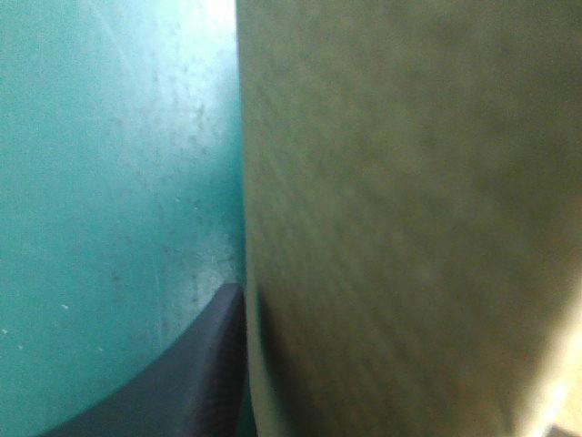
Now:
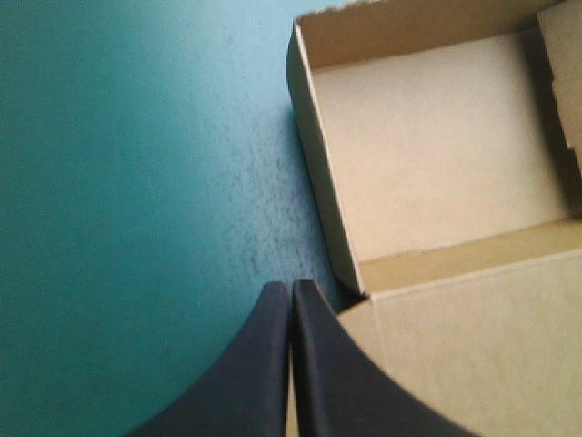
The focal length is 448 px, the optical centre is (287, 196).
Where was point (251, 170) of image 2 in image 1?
[147, 118]
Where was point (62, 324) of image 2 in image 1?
out of view
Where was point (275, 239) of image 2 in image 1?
[164, 246]
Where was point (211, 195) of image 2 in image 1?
[64, 145]
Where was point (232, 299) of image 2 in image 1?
[69, 326]
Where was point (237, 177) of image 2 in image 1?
[119, 125]
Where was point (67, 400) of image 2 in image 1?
out of view
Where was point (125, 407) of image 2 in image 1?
out of view
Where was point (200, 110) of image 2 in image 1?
out of view
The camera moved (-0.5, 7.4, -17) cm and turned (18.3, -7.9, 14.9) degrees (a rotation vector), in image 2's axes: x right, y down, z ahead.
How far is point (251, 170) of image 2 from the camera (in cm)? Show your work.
Same point in image 1: (147, 118)
Lens distortion: small
Without the rotation = (147, 118) rotated by (-18.3, 7.9, -14.9) degrees = (215, 291)
Disparity in y = 291 − 170 = 121 px
Pixels from centre = 291 − 196 = 95 px
Depth = (focal length × move down − pixels from centre × move ahead) ÷ disparity = (448 × 7.4 − 95 × (-17)) ÷ 121 = (3315.2 − (-1615)) ÷ 121 = 4930.2 ÷ 121 = 40.7 cm
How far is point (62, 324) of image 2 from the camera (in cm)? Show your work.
Same point in image 1: out of view, so can't triangulate
Estimated depth ≈ 37.0 cm
